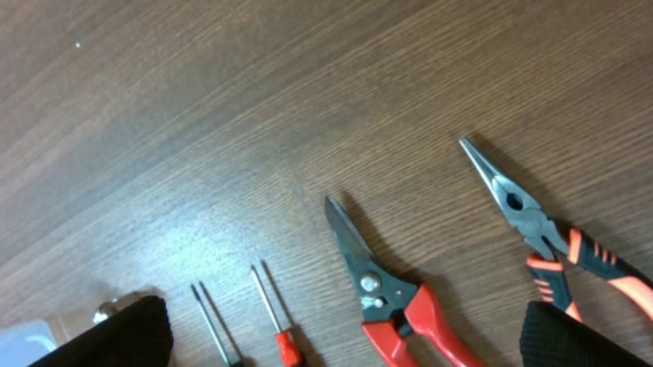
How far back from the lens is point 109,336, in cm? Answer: 7.6 cm
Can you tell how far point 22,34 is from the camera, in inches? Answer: 15.7 in
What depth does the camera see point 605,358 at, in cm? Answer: 6.7 cm
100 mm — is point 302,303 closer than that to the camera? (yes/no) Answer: No
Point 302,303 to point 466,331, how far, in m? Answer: 0.109 m
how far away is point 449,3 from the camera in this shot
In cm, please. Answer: 25.5 cm
